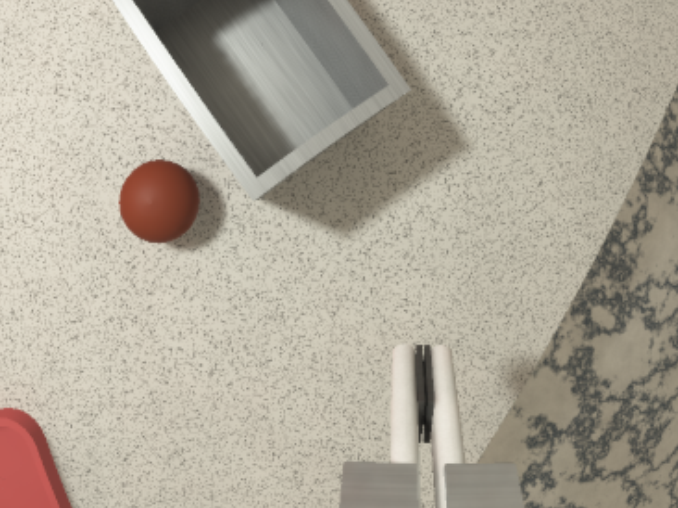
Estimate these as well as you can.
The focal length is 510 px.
The move that takes the tool tip to the bin at (252,36), in its own frame, is 88 mm left, 88 mm up and 167 mm forward.
In this image, the point at (625,186) sits on the gripper's right.
Judging by the wrist camera, the tool tip reaches alignment with the ball at (160,201) by moving up.
The axial distance from the jaws to the point at (625,186) is 195 mm.
With respect to the fingers, the ball at (160,201) is located on the left.
The approach-axis offset between the TCP and the ball at (160,201) is 89 mm.
